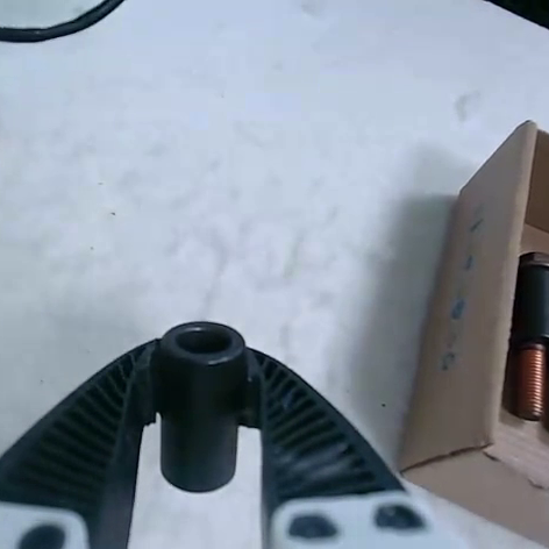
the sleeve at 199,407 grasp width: 22 mm.
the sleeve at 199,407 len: 42 mm.
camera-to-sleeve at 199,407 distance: 120 mm.
